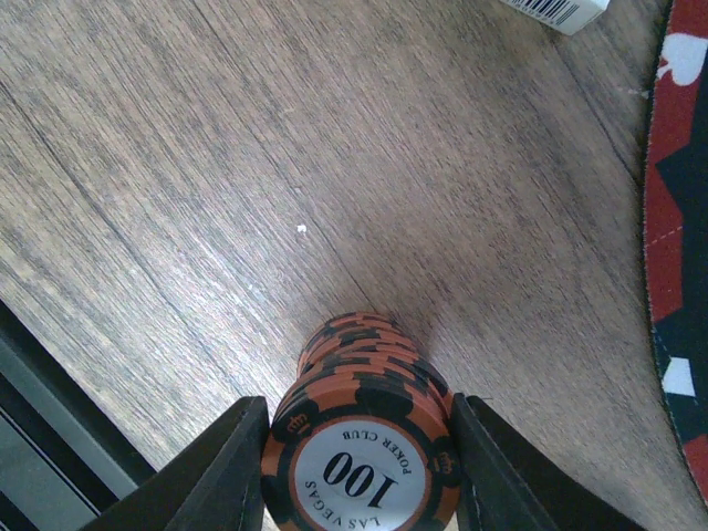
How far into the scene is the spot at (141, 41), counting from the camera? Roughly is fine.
It's 0.12m away.
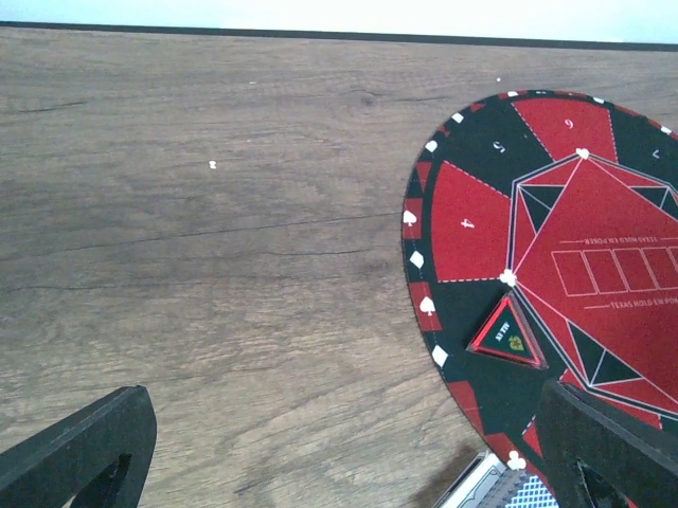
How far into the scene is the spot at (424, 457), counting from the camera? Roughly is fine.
It's 0.30m away.
